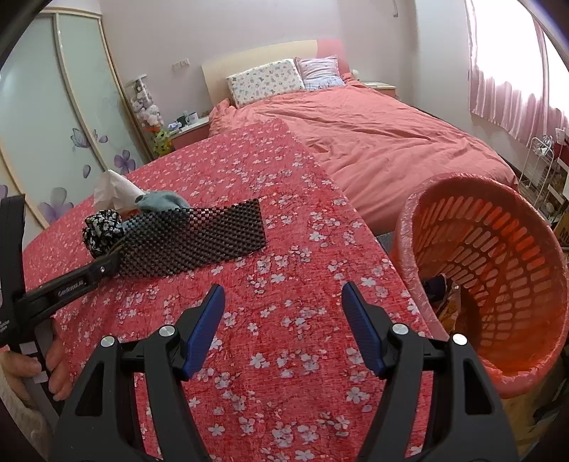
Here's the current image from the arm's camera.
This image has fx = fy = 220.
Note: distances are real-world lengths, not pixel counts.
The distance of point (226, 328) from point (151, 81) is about 2.442 m.
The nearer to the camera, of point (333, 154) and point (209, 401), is point (209, 401).
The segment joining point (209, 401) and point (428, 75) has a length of 3.211 m.
